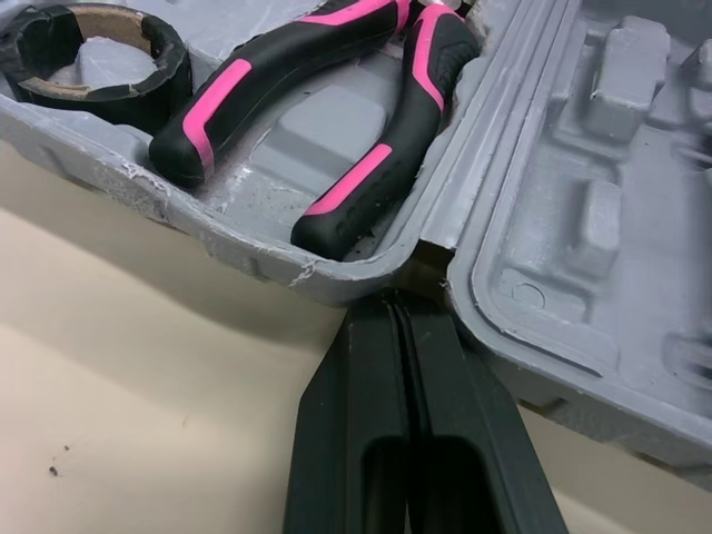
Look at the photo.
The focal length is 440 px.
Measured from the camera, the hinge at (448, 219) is 8.4 cm away.
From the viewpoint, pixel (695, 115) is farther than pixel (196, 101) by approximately 4.3 cm.
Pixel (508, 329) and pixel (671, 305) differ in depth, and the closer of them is pixel (508, 329).
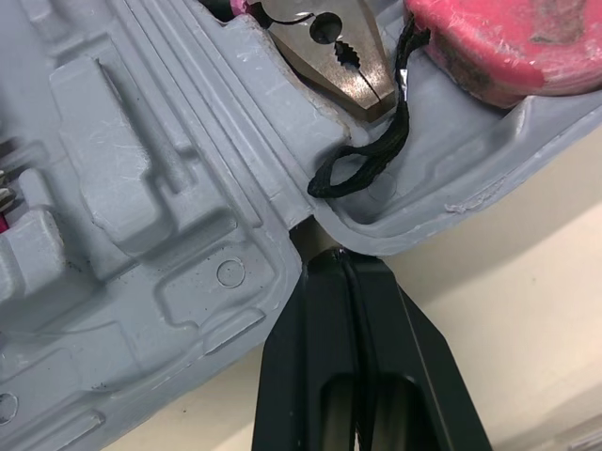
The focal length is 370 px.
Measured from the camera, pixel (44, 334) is 9.8 cm away.
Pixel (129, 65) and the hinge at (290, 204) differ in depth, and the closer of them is the hinge at (290, 204).
